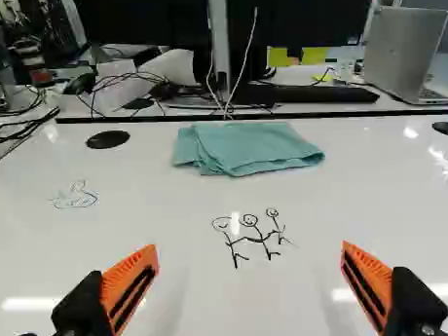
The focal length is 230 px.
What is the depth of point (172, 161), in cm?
45.6
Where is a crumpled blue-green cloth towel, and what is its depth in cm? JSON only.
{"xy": [248, 147], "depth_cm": 45.8}
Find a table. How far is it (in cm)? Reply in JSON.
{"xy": [17, 239], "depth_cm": 30.2}
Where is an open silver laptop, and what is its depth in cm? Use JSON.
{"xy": [407, 54], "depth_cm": 66.4}
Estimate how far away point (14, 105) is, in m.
0.780
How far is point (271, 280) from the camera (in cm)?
25.8
